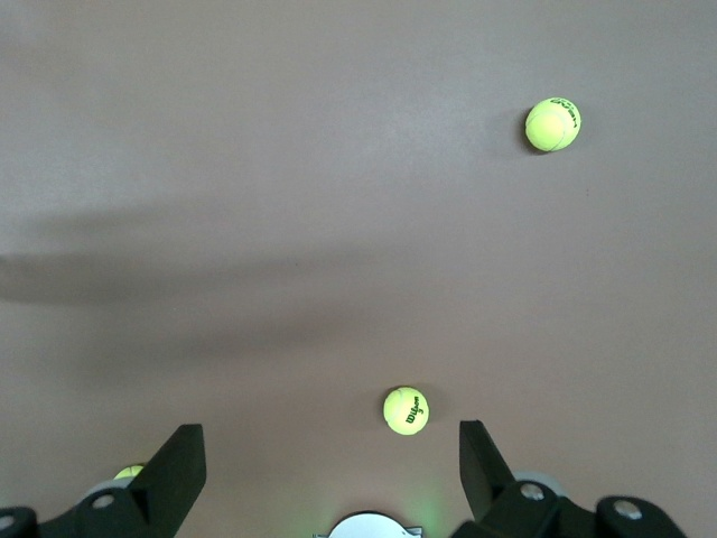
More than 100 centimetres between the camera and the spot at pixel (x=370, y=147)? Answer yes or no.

no

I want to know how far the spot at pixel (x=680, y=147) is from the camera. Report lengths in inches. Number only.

23.7

